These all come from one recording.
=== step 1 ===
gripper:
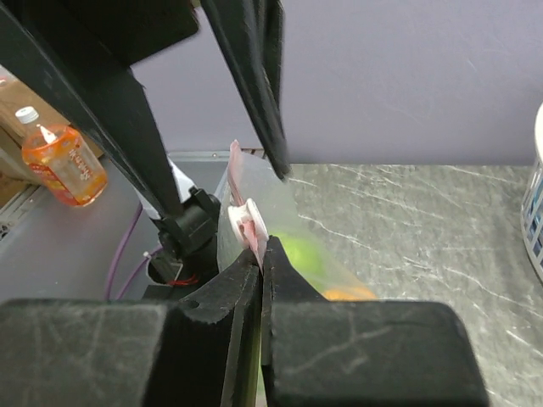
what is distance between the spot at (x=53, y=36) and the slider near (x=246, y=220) Around 8.5 cm
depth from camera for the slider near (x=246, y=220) Around 12.4 cm
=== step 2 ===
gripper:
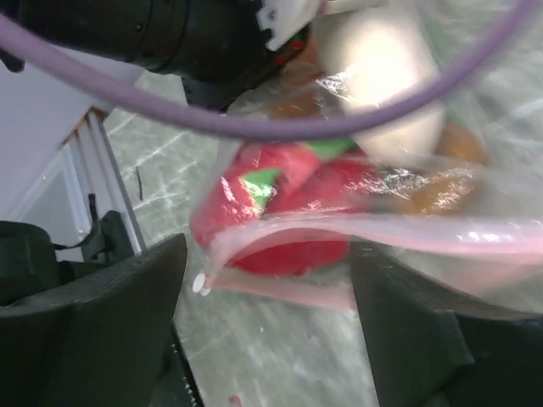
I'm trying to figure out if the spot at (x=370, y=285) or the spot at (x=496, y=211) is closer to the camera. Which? The spot at (x=370, y=285)
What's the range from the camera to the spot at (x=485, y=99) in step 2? Around 22.0 cm
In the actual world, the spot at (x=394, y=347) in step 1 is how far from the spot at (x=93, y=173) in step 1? Around 76.7 cm
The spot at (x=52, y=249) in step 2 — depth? Around 28.6 cm
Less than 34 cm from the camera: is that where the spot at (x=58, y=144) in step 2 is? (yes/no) No
